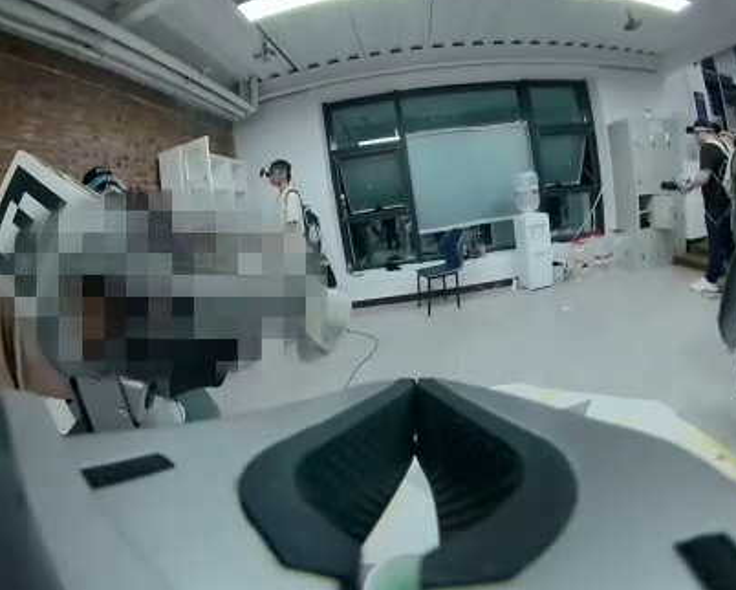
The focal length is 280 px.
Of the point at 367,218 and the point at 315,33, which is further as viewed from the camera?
the point at 367,218

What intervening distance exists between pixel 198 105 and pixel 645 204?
17.051 feet

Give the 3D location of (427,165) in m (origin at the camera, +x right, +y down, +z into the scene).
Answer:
(0.713, -1.598, 3.112)

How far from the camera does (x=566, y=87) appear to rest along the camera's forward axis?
2.47m

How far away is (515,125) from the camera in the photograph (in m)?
2.77

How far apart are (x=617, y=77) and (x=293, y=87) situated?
4236 mm

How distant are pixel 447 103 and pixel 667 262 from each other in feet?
11.58

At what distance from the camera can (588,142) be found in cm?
261.6

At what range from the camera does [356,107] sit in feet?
9.94

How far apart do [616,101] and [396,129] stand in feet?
9.81

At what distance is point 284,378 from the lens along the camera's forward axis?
2.21 metres

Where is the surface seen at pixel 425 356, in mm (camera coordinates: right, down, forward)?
(434, 479, 2100)

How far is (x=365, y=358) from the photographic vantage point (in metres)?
2.27

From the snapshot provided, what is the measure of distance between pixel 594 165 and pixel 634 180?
76.6 centimetres

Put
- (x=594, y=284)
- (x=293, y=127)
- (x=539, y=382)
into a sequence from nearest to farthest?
(x=539, y=382)
(x=594, y=284)
(x=293, y=127)

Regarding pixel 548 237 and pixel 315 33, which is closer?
pixel 315 33

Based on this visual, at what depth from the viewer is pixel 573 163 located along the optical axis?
2836mm

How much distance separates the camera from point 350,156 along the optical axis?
3211 mm

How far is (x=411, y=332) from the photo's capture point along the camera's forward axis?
252.0 centimetres

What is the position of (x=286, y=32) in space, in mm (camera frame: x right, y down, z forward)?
(-865, -2338, 1850)

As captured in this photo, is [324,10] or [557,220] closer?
[324,10]

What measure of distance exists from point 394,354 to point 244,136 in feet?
10.37

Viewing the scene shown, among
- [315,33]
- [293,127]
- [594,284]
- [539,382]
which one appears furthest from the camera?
[293,127]
